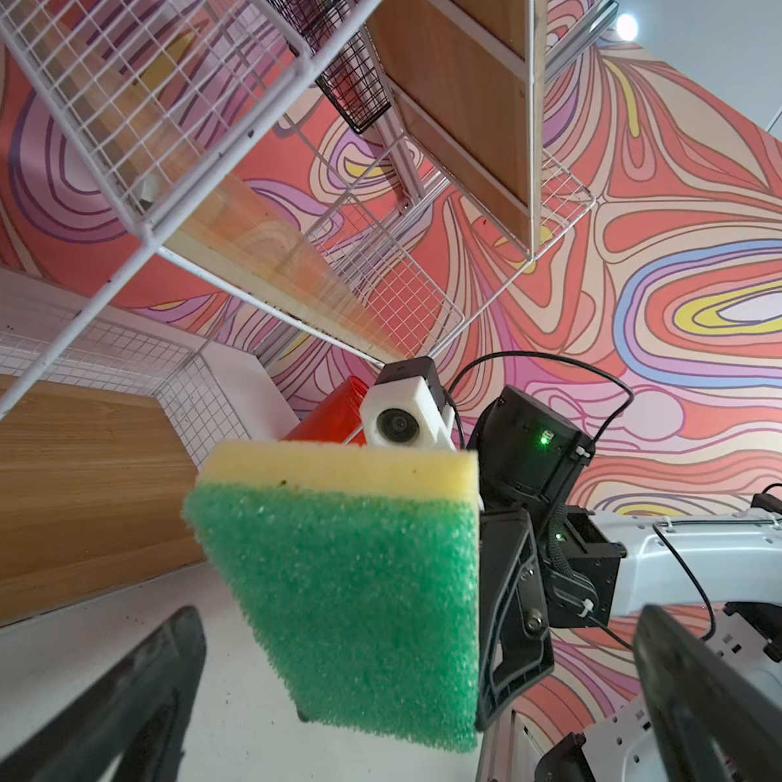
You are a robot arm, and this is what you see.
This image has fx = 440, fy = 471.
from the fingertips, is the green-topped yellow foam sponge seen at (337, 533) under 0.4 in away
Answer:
No.
